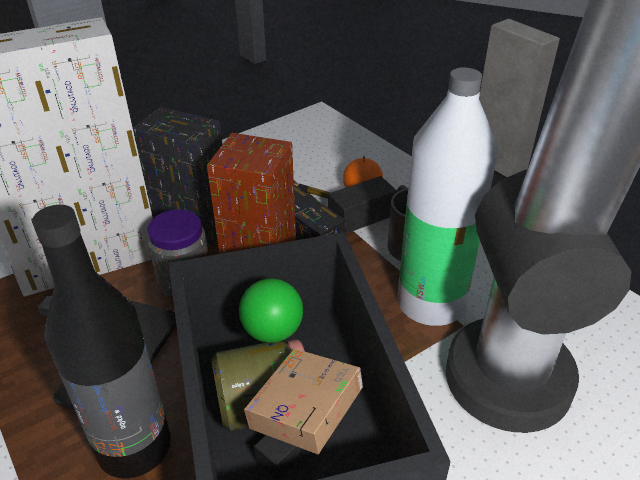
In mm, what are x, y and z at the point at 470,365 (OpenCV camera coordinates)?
(164, 137, 696)

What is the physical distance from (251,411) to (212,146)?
39.1 centimetres

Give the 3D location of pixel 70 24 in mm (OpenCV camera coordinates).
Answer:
(-273, -236, 699)

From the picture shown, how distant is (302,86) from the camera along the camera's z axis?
257.0 cm

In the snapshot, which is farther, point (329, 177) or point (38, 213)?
point (329, 177)

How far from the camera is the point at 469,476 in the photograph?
2.083 feet

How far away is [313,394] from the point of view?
1.875ft

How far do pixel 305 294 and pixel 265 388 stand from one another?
0.642ft

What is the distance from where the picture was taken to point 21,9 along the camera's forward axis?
322.2 cm

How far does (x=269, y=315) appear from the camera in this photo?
2.079ft

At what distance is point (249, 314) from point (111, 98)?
0.972ft

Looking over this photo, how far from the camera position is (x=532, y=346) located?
62.3 centimetres

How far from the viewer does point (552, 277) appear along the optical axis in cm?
53.7

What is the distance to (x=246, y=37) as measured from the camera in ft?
8.806

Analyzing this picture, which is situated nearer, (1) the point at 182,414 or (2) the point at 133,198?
(1) the point at 182,414

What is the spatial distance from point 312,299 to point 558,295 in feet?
1.018

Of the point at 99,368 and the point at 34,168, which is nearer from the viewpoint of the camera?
the point at 99,368
